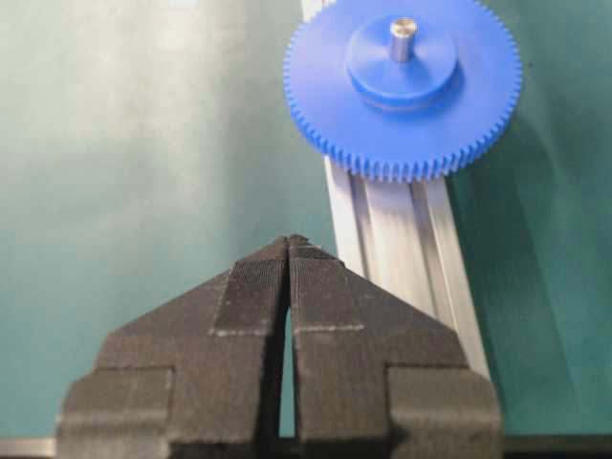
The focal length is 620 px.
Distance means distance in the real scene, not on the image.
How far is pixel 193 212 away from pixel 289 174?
0.183 ft

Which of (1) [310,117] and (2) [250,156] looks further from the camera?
(2) [250,156]

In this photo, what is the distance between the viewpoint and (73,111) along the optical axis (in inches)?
14.23

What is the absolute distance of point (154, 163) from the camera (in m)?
0.35

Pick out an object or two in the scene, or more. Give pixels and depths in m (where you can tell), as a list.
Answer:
- shaft (402,36): 0.274 m
- gear (344,100)

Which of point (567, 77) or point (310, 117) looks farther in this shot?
point (567, 77)

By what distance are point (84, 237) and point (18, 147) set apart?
0.07 m

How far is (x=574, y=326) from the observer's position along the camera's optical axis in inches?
11.88

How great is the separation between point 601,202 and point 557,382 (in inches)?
4.03

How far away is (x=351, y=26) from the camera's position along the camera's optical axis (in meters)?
0.31

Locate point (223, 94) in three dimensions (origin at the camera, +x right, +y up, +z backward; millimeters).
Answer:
(-46, 85, -363)

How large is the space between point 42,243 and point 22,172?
0.155 ft

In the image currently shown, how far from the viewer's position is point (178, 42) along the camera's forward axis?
1.245 ft

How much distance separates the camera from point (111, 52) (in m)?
0.38

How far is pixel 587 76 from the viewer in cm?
36.0

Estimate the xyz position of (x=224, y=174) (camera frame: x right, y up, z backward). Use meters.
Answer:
(-0.043, 0.035, -0.341)

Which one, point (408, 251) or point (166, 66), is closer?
point (408, 251)

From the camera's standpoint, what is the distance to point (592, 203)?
1.076 feet
